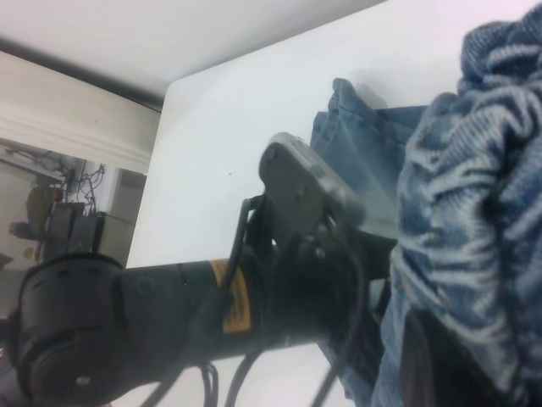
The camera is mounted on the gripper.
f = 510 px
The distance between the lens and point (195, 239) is 75.2 centimetres.
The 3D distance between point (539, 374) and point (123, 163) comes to 101.3 centimetres.
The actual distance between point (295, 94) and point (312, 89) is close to 3.2 centimetres.
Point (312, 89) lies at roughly 56.1 centimetres from the camera.
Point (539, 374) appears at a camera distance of 9.7 centimetres.
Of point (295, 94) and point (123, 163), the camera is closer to point (295, 94).
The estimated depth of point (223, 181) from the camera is 70.5 centimetres.
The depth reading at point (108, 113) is 97.4 centimetres.
